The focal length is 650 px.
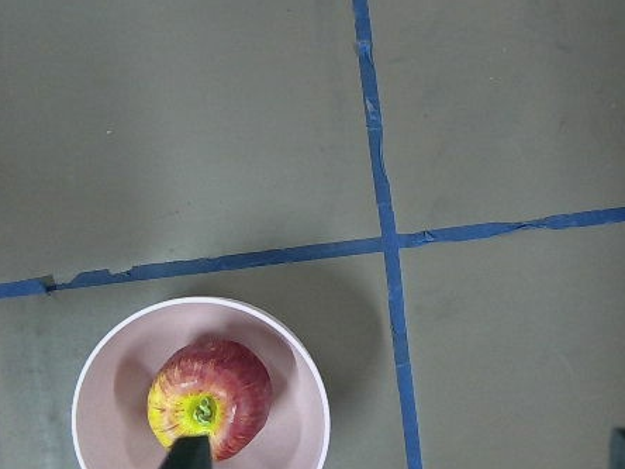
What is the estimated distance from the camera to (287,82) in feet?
1.403

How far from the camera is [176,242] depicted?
447 millimetres

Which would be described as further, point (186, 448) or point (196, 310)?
point (196, 310)

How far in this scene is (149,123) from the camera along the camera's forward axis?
43.8 cm

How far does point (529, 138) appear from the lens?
16.52 inches

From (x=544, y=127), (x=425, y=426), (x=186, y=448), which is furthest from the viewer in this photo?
(x=425, y=426)

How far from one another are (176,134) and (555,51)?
25.6 cm

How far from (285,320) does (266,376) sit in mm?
45

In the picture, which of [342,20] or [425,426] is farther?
[425,426]

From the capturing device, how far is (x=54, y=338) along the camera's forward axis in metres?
0.461

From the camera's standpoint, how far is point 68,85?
43.9cm

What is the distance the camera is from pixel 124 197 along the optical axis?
446mm

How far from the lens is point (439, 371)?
443 millimetres

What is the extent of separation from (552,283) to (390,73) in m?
0.178

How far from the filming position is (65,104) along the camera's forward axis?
0.441 m

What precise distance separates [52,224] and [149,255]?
2.67 inches

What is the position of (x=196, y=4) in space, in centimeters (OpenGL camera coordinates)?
(-7.6, 15.0, -42.6)

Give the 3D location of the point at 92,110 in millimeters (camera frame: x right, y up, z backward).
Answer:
(-145, 82, -440)

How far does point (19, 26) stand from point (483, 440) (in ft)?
1.367

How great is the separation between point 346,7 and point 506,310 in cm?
22.8

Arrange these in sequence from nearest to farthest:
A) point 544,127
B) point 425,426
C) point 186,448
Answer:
1. point 186,448
2. point 544,127
3. point 425,426

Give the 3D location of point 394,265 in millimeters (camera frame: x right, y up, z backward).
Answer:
(56, -21, -437)

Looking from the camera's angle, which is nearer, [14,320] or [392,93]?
[392,93]
